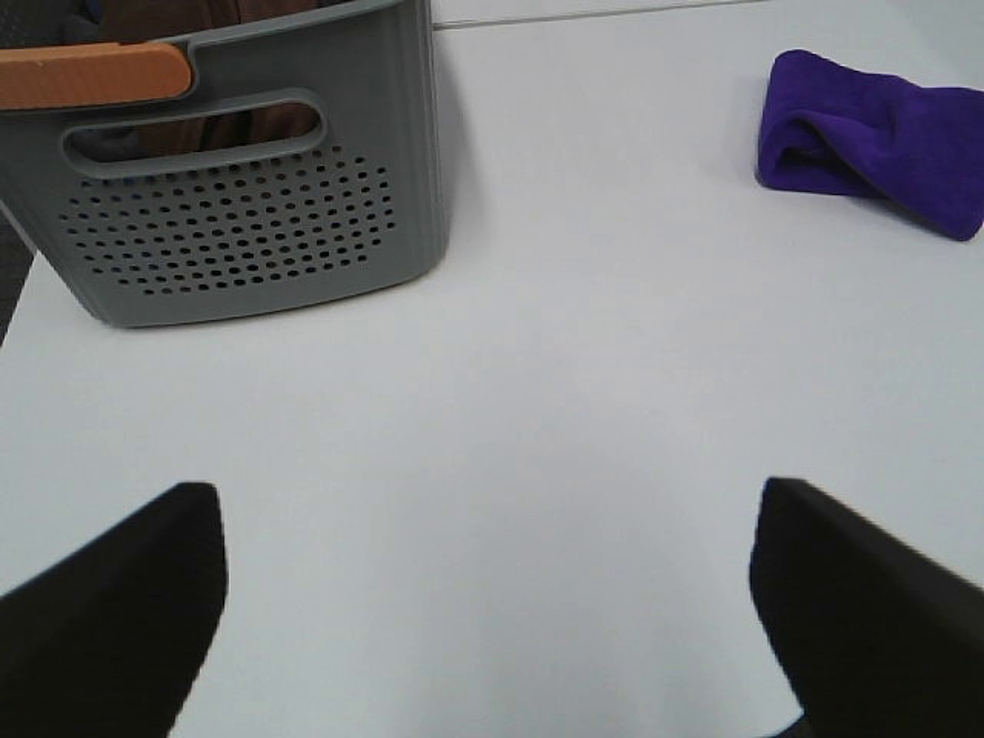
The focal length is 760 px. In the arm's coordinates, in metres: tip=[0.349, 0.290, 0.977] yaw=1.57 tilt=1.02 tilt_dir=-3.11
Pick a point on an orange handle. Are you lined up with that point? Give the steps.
Orange handle: pixel (94, 71)
Where the gripper would land if lowered straight down: below the image
Gap right in the image ~ -0.164 m
Gap up in the image ~ 0.233 m
Image right, in the arm's axes = (cos(yaw), sin(yaw)) = (cos(1.57), sin(1.57)) = (0.001, 1.000)
Image up, in the arm's axes = (-sin(yaw), cos(yaw)) = (-1.000, 0.001)
Move = gap right * image right + gap up * image up = -0.164 * (0.001, 1.000) + 0.233 * (-1.000, 0.001) = (-0.233, -0.164) m
New position = tip + move = (0.349, 0.290) + (-0.233, -0.164) = (0.116, 0.126) m
Distance to move = sqrt((-0.233)**2 + (-0.164)**2) = 0.285 m
Lined up (within 0.02 m)? 0.285 >= 0.02, so no
